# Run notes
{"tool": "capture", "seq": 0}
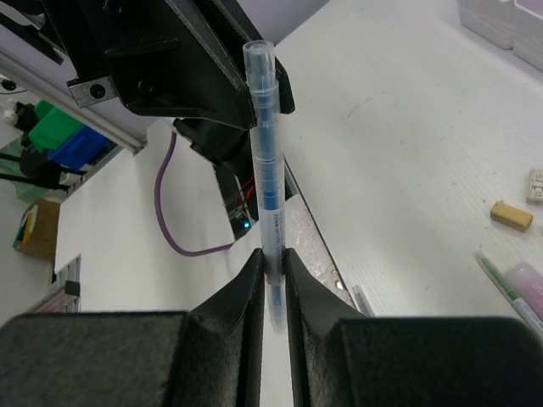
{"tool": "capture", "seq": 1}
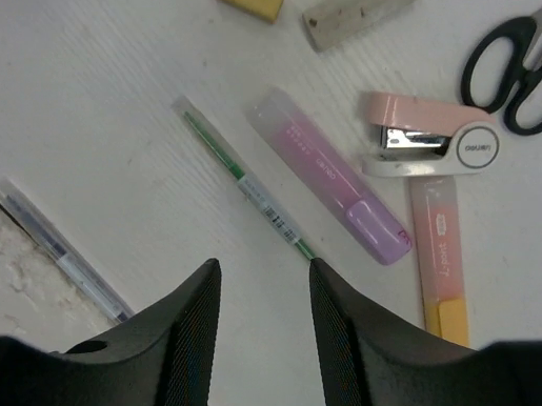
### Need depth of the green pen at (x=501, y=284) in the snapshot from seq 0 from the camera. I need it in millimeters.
310

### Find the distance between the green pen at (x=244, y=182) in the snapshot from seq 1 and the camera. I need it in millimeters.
228

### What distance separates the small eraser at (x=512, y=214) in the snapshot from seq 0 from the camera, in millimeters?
310

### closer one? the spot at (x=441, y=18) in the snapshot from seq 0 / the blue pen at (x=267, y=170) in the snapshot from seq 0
blue pen at (x=267, y=170) in the snapshot from seq 0

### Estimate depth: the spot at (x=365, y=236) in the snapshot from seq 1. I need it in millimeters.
226

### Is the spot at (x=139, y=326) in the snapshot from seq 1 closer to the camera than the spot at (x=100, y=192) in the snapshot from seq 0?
Yes

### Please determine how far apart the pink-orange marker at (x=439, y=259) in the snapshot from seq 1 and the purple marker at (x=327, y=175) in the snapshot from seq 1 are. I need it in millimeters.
82

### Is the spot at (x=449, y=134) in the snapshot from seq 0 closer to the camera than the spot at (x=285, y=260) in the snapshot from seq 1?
No

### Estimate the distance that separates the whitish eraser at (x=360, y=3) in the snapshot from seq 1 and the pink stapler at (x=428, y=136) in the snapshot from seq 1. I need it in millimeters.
72

